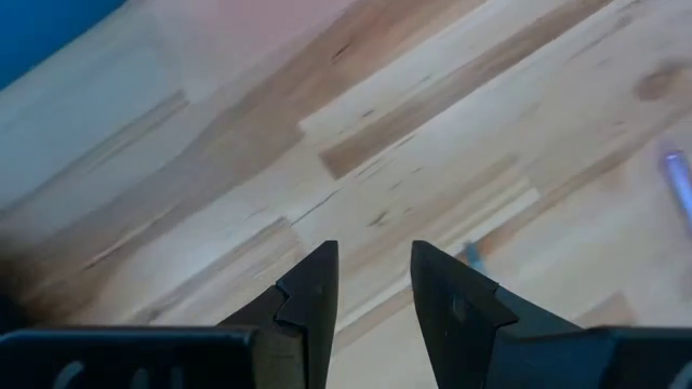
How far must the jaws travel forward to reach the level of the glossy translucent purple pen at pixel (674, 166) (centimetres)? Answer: approx. 14.4cm
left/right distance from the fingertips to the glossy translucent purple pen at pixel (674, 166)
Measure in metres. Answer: right 0.221m
